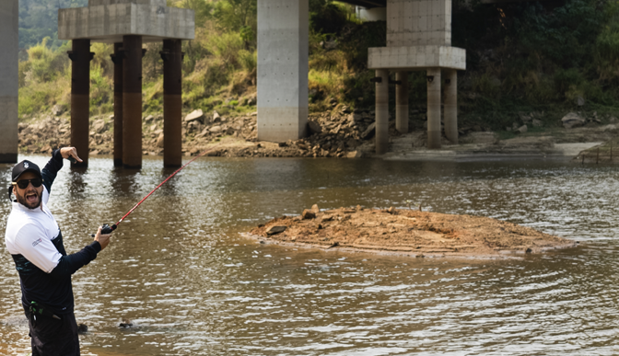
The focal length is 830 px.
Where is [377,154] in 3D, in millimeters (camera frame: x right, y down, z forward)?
(3683, -1313, 45620)

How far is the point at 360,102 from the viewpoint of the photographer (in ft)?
170

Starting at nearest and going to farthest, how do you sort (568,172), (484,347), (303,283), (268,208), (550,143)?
(484,347) → (303,283) → (268,208) → (568,172) → (550,143)

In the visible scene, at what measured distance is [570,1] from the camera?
2292 inches

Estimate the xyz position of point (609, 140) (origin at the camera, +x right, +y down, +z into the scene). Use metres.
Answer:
(14.31, -1.82, 40.62)

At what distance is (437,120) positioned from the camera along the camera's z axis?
44.9 meters

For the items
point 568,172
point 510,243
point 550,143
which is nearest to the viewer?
point 510,243

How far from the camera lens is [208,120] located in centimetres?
5343

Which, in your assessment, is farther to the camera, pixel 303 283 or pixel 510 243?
pixel 510 243

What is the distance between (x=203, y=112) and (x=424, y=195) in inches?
1303

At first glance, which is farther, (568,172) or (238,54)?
(238,54)

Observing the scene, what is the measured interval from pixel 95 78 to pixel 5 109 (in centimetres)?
3030

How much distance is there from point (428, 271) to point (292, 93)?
1487 inches

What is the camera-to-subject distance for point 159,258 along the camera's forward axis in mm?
12790

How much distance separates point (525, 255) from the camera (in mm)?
13131

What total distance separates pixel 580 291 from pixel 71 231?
9.36 meters

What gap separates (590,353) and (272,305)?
3.53 metres

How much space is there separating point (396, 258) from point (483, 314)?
3.75 m

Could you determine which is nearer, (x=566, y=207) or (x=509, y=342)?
(x=509, y=342)

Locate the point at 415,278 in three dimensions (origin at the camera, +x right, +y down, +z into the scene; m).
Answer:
(1.43, 1.35, 11.29)

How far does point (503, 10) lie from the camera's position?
61.3m

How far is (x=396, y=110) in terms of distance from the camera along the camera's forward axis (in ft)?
158

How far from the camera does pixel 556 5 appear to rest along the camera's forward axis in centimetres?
6199
